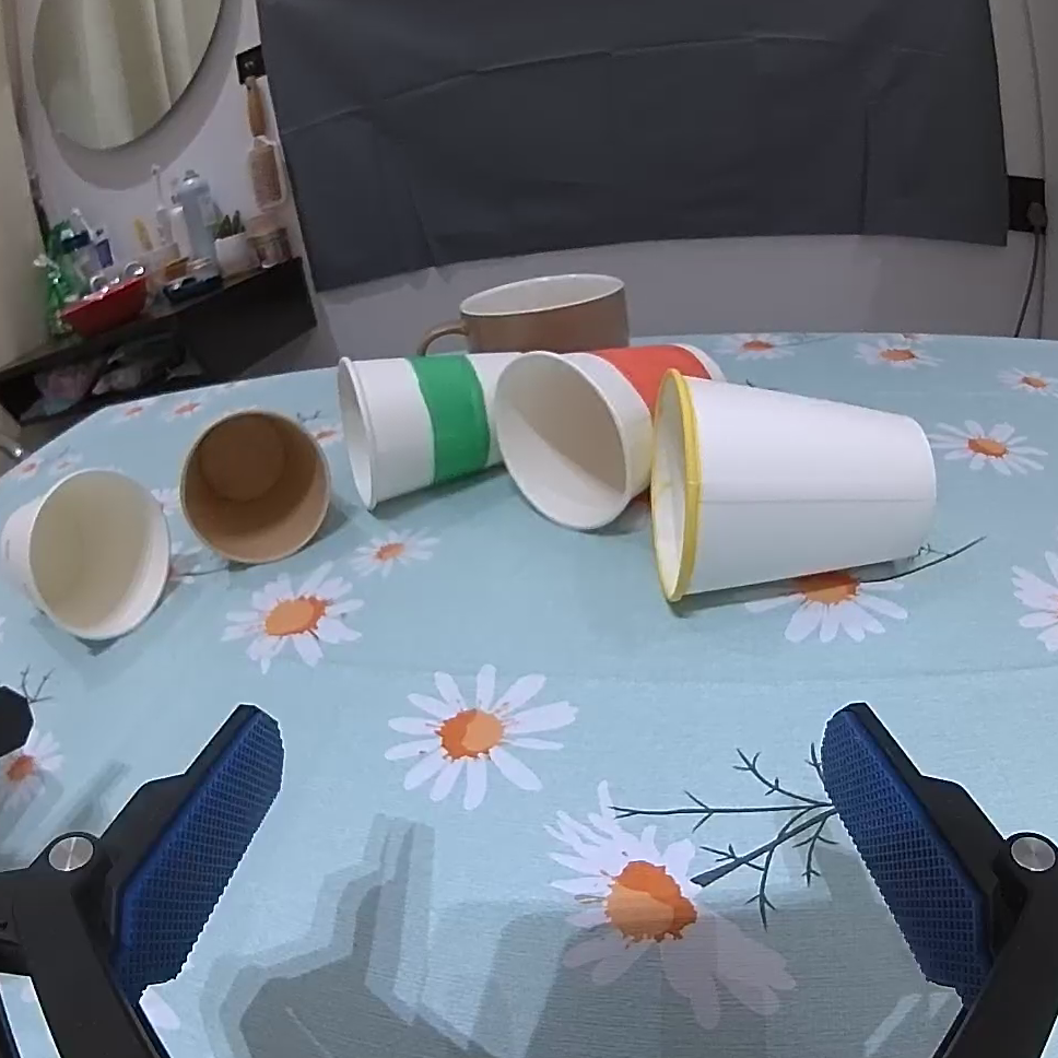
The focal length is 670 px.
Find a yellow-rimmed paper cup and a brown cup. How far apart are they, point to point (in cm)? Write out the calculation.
Yellow-rimmed paper cup: pixel (766, 483), depth ~ 19.1 cm
Brown cup: pixel (560, 310), depth ~ 34.5 cm
Gap across the image ~ 11.5 cm
Depth gap = 34.5 - 19.1 = 15.4 cm
Distance = sqrt(gap across the image**2 + depth gap**2) = sqrt(11.5**2 + 15.4**2) = 19.2 cm
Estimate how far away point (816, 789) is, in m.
0.15
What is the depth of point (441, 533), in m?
0.29
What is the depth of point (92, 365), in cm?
98.1
